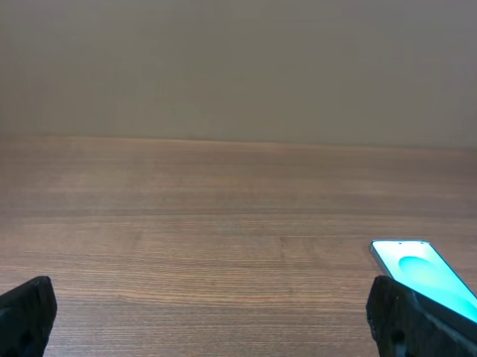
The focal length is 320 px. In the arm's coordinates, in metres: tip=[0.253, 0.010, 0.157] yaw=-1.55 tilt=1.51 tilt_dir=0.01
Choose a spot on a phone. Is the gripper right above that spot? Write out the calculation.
Phone: pixel (410, 262)
Going straight down, the gripper lands: below the picture
Offset right in the picture ≈ 0.223 m
Offset up in the picture ≈ 0.192 m
Picture right, in the arm's axes = (cos(yaw), sin(yaw)) = (cos(-1.55), sin(-1.55)) = (0.021, -1.000)
Picture up, in the arm's axes = (-sin(yaw), cos(yaw)) = (1.000, 0.021)
Move = offset right * picture right + offset up * picture up = 0.223 * (0.021, -1.000) + 0.192 * (1.000, 0.021) = (0.197, -0.219) m
Goal = tip + move = (0.253, 0.010) + (0.197, -0.219) = (0.450, -0.209) m
Distance to move = sqrt(0.197^2 + (-0.219)^2) = 0.295 m
Lined up (within 0.02 m)? 0.295 >= 0.02, so no
